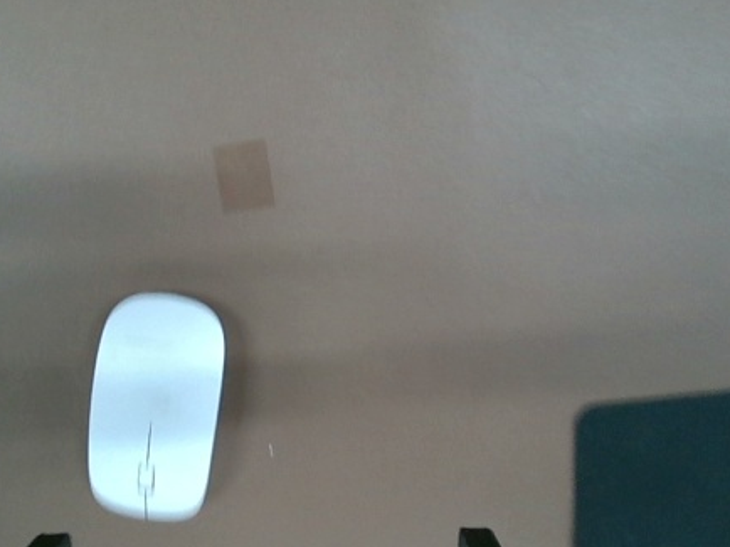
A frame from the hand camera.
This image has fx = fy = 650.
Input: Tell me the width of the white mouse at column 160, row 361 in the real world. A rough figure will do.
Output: roughly 6 centimeters
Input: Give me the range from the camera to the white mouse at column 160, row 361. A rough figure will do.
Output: roughly 30 centimeters
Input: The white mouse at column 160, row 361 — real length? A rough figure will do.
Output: roughly 11 centimeters
